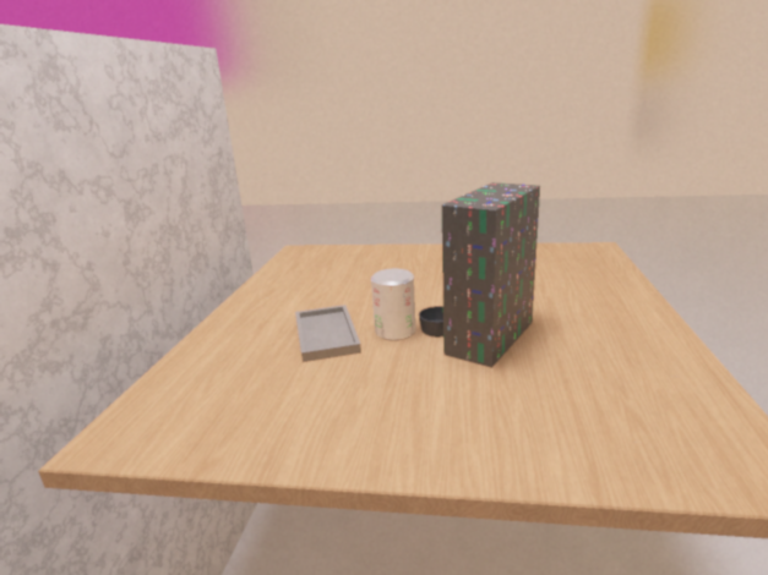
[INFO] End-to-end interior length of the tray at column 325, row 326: 0.155 meters
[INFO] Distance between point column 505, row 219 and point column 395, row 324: 0.267 meters
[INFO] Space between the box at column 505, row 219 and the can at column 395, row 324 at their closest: 0.079 meters
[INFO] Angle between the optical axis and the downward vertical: 68°
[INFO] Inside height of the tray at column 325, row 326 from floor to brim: 0.011 meters
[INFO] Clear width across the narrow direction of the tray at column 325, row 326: 0.084 meters
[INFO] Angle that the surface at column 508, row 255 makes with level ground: 90°
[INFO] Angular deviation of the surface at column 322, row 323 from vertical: 90°
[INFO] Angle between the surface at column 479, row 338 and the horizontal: 90°
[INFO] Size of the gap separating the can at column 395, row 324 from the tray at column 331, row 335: 0.036 meters
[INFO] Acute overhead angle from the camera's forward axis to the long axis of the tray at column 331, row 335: 11°
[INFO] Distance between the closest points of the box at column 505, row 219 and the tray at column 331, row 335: 0.138 meters
